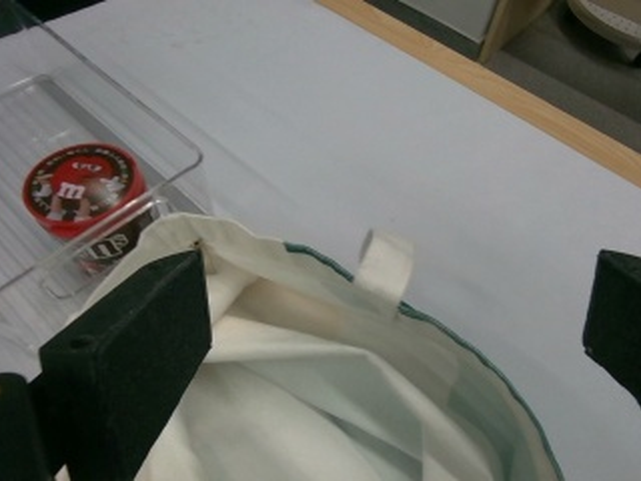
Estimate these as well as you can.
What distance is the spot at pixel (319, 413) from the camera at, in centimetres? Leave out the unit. 27.4
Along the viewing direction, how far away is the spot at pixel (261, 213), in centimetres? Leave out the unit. 36.3
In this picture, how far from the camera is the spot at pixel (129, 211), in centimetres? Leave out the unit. 26.9
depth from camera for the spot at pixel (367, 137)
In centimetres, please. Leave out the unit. 41.6
